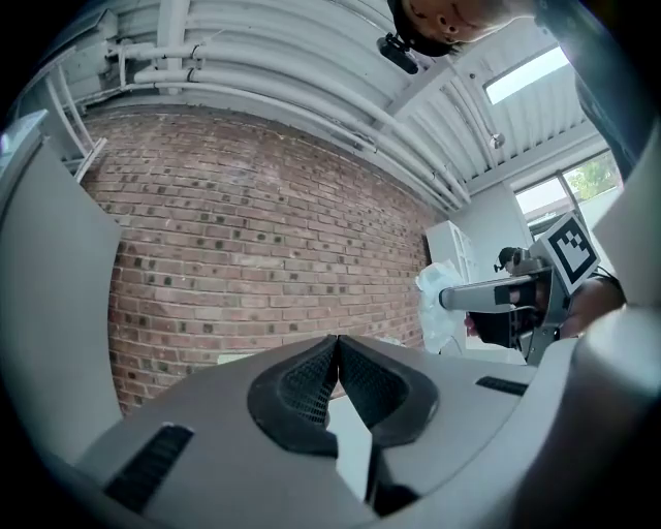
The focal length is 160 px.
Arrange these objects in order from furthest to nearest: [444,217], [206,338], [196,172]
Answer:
[444,217], [196,172], [206,338]

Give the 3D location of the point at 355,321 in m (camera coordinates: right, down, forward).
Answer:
(0.140, 0.340, 0.849)

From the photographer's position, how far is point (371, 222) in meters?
1.12

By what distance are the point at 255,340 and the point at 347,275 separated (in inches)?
22.79

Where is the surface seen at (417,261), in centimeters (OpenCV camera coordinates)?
(80.9, -0.3, 134.8)

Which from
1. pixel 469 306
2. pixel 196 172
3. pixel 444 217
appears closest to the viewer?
pixel 469 306

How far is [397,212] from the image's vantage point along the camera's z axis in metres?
1.36

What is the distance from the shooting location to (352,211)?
1048mm

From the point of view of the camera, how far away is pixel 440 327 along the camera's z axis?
159 mm

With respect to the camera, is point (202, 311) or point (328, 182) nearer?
point (202, 311)

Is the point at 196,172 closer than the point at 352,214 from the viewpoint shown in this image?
Yes

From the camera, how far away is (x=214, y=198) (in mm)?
610

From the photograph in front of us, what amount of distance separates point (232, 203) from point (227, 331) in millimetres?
581

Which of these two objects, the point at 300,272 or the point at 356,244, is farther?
the point at 356,244

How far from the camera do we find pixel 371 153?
1289mm

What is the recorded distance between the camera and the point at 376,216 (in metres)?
1.18

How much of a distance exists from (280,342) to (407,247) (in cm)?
123.0

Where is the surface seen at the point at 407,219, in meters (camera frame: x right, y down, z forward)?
(0.759, -0.425, 1.433)

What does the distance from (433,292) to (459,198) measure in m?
2.69

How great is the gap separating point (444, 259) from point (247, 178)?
1654 mm

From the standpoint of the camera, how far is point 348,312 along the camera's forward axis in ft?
2.76

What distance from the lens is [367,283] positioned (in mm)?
960

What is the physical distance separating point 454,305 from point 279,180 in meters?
0.95
